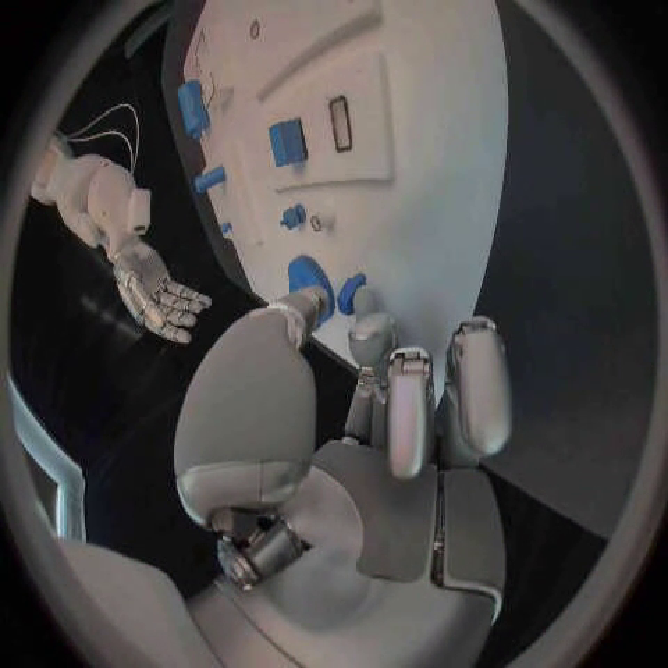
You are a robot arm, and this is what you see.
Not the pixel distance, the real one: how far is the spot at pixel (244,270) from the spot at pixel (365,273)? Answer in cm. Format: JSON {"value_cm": 33.4}
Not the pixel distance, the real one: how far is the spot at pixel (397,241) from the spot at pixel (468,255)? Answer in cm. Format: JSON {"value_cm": 4.4}
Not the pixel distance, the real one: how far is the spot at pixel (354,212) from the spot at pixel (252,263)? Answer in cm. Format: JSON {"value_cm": 25.9}
